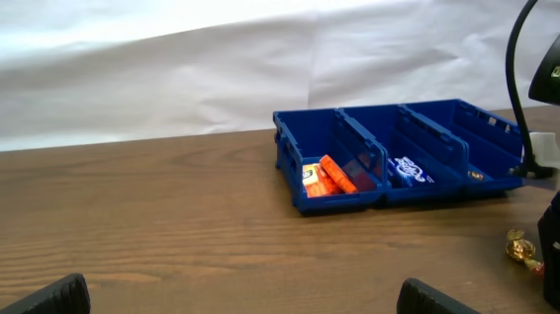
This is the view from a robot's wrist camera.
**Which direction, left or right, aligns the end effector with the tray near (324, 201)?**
Right, no doubt.

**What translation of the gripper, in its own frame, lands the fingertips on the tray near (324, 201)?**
Go 8.5 centimeters to the right, 11.7 centimeters down and 25.6 centimeters forward.

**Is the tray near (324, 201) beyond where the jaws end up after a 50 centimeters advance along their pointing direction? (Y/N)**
N.

